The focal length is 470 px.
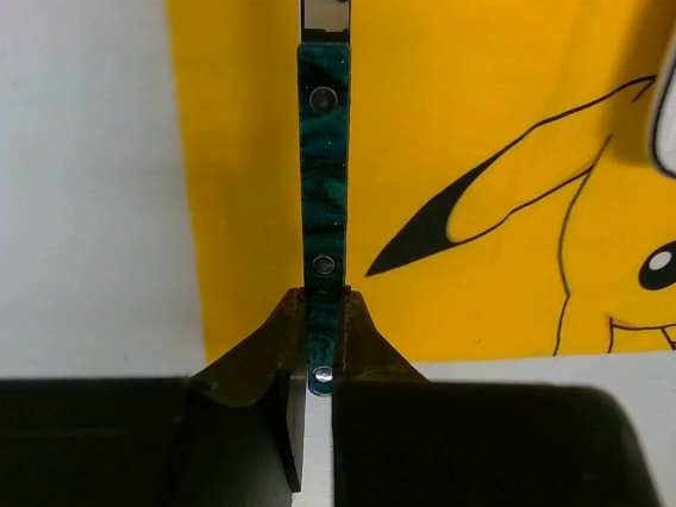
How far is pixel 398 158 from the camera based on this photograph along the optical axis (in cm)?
17.9

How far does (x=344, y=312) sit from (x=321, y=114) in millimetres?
49

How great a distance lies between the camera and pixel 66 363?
0.222 metres

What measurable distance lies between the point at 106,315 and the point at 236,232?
75mm

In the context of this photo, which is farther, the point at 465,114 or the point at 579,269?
the point at 579,269

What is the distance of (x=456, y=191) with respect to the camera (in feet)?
0.621

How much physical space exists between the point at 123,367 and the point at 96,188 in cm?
9.5

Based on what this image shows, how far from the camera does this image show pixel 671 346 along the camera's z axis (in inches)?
10.21

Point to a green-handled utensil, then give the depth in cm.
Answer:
(325,161), 11.4 cm

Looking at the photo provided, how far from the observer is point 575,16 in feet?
0.510

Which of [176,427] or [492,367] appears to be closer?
[176,427]

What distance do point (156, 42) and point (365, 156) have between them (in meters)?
0.081

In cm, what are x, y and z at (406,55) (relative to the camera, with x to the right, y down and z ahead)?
(2.3, -6.8, 15.8)

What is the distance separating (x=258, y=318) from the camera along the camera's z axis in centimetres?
21.6

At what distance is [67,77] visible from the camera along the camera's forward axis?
15.4 cm

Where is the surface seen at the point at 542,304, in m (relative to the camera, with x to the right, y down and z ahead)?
(0.101, 0.025, 0.230)

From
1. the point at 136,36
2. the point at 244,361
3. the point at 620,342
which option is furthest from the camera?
the point at 620,342

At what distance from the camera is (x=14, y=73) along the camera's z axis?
0.497 feet
